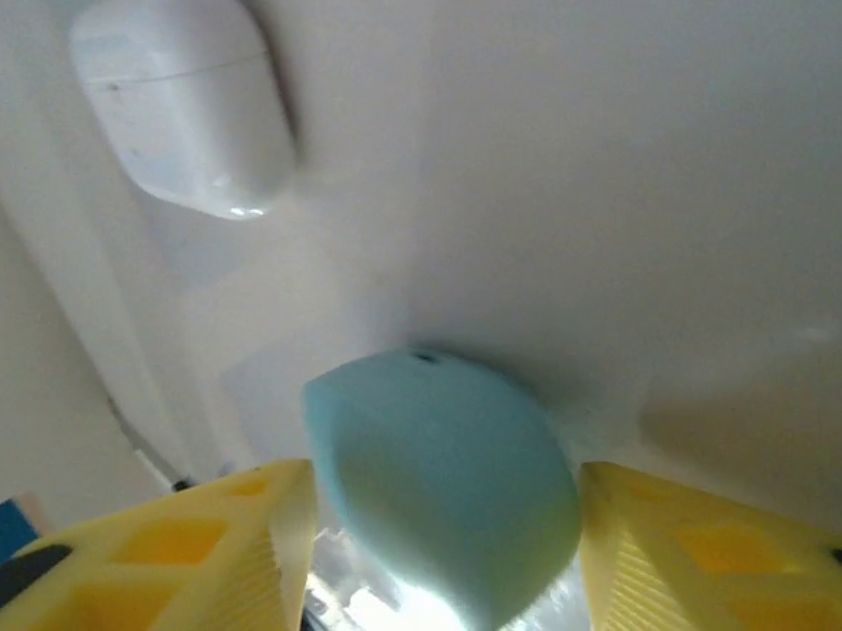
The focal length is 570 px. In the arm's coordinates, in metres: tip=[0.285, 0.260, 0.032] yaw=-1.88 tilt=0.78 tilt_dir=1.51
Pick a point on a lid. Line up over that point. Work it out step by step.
Lid: at (177, 26)
Going straight down, the gripper lands at: (446, 488)
Error right in the image ≈ -0.062 m
Error up in the image ≈ 0.063 m
Image right, in the arm's axes = (cos(yaw), sin(yaw)) = (cos(-1.88), sin(-1.88)) = (-0.304, -0.953)
Image up, in the arm's axes = (-sin(yaw), cos(yaw)) = (0.953, -0.304)
Move = error right · image right + error up · image up = -0.062 · (-0.304, -0.953) + 0.063 · (0.953, -0.304) = (0.079, 0.040) m
Goal = tip + move = (0.285, 0.260) + (0.079, 0.040) = (0.364, 0.300) m
Distance to move = √(0.079² + 0.040²) = 0.089 m
Lined up already (within 0.02 m)? 0.089 ≥ 0.02, so no
